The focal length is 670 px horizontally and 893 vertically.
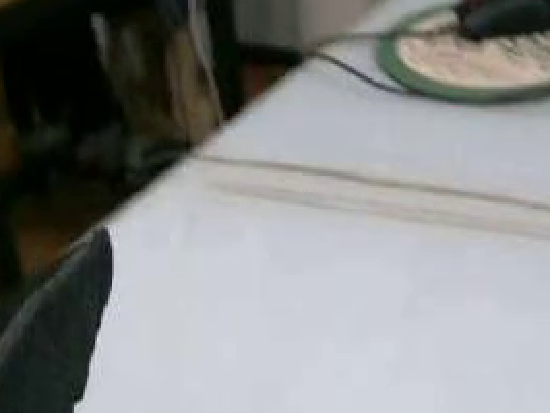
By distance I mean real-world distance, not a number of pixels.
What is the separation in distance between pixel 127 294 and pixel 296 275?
0.329ft

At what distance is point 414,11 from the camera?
71.5cm

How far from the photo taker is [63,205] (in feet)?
7.636

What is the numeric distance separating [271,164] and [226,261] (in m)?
0.101

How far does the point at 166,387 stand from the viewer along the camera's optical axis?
13.25 inches

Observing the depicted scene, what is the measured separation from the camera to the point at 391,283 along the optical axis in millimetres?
371

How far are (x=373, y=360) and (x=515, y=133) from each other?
0.223 meters

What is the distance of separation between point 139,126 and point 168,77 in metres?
0.198

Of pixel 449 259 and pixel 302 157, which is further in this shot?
pixel 302 157

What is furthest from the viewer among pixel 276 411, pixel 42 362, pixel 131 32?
pixel 131 32

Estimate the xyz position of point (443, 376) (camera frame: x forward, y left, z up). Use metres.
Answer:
(0.312, -0.081, -0.061)

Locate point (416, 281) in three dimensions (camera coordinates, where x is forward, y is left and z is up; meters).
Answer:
(0.369, -0.080, -0.032)

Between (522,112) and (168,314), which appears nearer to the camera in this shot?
(168,314)

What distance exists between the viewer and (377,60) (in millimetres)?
625

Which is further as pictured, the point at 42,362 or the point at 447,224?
the point at 447,224

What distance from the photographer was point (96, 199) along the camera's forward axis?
7.584ft

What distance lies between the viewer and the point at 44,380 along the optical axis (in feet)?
0.325

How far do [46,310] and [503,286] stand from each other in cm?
29.8

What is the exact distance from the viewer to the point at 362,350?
0.336 meters

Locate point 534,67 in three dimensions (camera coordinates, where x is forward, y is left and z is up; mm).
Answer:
(561, -223, 90)

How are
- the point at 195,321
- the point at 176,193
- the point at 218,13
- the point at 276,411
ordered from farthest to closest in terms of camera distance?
the point at 218,13, the point at 176,193, the point at 195,321, the point at 276,411

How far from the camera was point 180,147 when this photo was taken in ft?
6.420

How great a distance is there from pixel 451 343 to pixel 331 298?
0.072 meters
